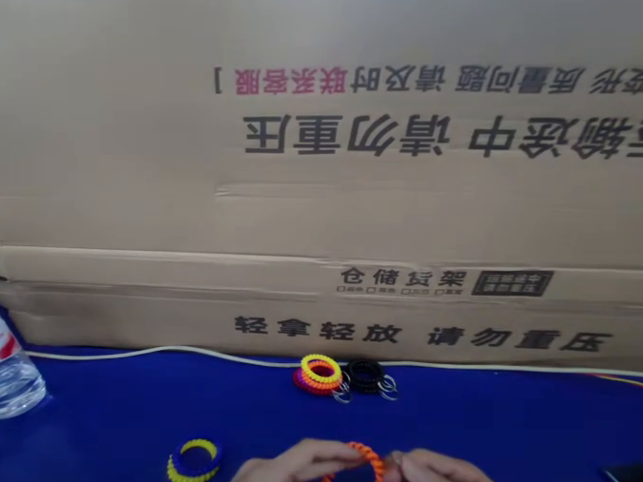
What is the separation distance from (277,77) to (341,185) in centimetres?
13.6

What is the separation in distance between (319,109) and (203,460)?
18.24 inches

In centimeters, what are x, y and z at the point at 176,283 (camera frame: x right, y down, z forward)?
(-18.7, 7.3, 35.8)

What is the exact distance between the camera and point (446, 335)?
430 mm

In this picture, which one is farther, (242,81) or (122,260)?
(122,260)

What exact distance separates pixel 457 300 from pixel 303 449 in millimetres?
271

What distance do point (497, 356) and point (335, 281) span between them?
0.298 m

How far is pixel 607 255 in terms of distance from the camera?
1.267 feet

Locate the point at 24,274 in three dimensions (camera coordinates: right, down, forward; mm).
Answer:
(-391, 59, 337)

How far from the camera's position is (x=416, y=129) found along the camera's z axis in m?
0.295

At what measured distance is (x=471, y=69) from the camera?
0.281m

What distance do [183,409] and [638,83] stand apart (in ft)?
2.228

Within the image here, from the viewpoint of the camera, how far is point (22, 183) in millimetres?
296

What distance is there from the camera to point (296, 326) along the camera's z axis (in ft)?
1.353

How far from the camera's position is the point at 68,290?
13.84 inches

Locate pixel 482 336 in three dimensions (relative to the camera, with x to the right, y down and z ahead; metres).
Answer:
(0.216, 0.175, 0.435)

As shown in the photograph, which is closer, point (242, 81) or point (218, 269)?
point (242, 81)

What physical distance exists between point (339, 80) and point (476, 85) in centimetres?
11.5

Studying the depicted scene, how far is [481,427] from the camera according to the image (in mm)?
432

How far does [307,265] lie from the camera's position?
1.141 ft
